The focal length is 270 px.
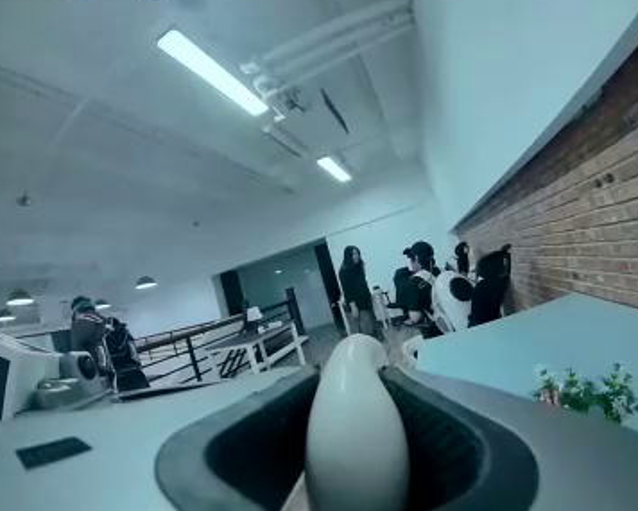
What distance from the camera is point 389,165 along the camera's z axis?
16.706 feet

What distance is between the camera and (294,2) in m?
1.57

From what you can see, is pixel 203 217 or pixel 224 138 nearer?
pixel 224 138

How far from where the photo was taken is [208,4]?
1.43 metres

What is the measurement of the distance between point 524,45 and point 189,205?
5831mm

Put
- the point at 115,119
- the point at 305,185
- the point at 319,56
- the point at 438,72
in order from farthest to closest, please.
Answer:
the point at 305,185 → the point at 115,119 → the point at 319,56 → the point at 438,72

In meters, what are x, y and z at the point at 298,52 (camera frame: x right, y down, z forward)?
(-0.191, -1.481, 1.691)

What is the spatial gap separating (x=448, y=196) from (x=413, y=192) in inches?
73.58

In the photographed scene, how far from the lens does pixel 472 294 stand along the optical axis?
1.46m

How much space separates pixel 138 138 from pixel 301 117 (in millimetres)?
2026

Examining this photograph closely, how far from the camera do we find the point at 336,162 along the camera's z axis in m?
3.92

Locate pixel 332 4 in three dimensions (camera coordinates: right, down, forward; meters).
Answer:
(0.044, -1.925, 1.593)

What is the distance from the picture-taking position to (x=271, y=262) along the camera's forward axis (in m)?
5.98

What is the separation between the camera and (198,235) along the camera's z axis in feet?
20.19

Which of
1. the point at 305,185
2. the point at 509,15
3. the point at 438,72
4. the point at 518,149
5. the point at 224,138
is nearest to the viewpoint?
the point at 509,15

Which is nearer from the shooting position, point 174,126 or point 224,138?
point 174,126

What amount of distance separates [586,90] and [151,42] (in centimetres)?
268.6

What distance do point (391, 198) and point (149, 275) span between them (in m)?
6.11

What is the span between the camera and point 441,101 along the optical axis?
1723mm

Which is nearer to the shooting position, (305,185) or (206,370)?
(206,370)

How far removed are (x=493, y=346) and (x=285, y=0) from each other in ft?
8.28

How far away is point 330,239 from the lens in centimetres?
547.5

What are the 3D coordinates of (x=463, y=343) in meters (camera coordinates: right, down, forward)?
(0.595, 0.381, 1.017)
